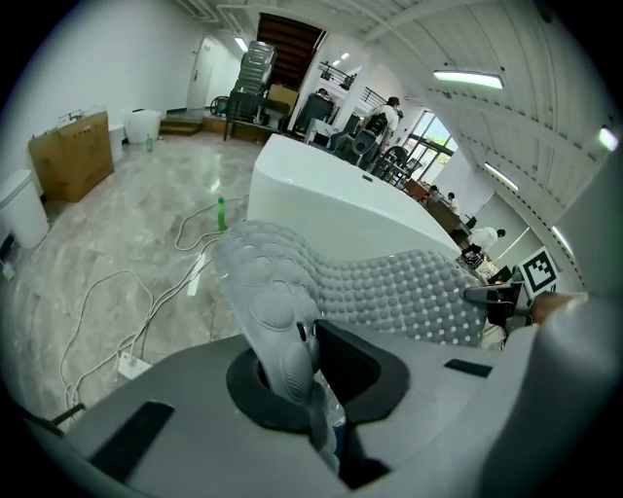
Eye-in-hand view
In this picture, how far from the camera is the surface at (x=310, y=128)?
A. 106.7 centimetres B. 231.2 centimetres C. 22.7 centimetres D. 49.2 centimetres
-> B
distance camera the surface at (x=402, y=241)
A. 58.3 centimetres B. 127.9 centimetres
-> A
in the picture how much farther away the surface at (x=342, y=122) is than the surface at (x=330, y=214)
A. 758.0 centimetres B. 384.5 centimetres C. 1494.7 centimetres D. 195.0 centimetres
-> D
